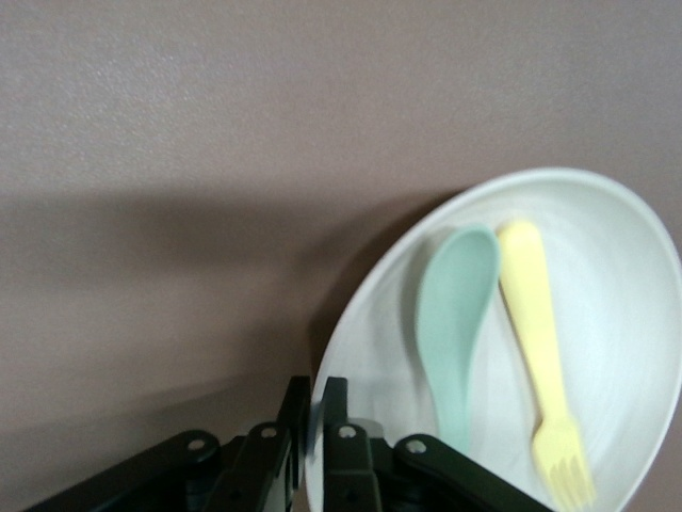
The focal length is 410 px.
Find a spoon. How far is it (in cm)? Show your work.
Location: (458, 287)
Edge pixels: (435, 411), (469, 225)
Apparent size = sqrt((469 - 435)^2 + (411 - 225)^2) = 189 px
Physical size: about 7.9 cm
Distance = focal length * physical size / apparent size = 410 * 7.9 / 189 = 17.1 cm
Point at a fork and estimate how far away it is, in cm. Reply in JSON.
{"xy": [559, 458], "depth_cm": 20.8}
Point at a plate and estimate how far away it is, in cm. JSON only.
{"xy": [612, 256], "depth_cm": 19.9}
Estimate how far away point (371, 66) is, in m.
0.15
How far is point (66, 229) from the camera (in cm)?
13.0
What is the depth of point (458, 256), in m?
0.17
